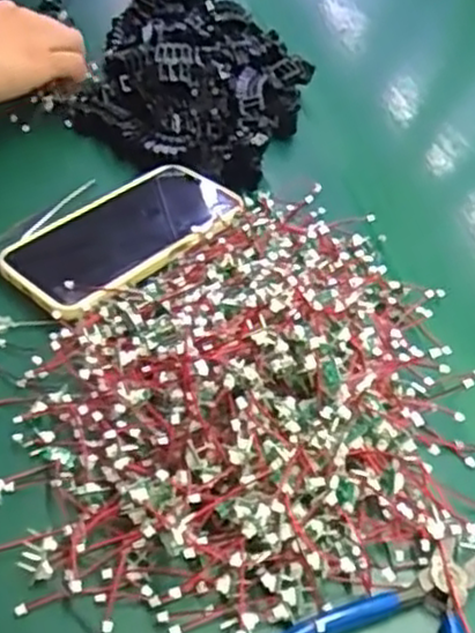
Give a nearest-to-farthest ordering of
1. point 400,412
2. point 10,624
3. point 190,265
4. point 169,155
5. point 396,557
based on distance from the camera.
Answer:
1. point 10,624
2. point 396,557
3. point 400,412
4. point 190,265
5. point 169,155

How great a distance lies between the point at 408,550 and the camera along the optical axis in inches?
15.24

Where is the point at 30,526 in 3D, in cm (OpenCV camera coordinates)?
(-10.3, 10.4, 37.9)

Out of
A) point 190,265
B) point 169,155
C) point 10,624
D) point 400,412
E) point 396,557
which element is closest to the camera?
point 10,624

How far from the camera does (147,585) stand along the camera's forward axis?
0.361m

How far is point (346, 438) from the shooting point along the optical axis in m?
0.389

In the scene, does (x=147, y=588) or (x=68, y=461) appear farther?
(x=68, y=461)

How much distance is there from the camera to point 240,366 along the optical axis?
385 millimetres

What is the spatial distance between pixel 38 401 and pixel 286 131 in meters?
0.332

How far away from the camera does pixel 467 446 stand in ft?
1.456

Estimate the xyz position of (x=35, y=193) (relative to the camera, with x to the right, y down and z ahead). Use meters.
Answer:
(-0.148, -0.090, 0.560)

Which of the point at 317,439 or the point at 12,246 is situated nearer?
the point at 317,439

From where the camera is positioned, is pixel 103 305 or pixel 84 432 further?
pixel 103 305

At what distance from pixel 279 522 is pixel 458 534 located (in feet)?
0.305

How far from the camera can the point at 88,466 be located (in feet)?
1.325

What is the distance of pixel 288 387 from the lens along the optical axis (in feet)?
1.351

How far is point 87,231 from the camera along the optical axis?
1.736 feet

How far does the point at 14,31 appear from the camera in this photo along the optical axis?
59.7 cm

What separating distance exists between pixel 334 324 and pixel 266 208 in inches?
6.98

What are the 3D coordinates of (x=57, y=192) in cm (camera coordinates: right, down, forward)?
(-13.3, -9.2, 56.5)

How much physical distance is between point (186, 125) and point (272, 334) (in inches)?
11.01

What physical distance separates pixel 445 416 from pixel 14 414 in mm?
239

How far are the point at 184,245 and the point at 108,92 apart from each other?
201mm
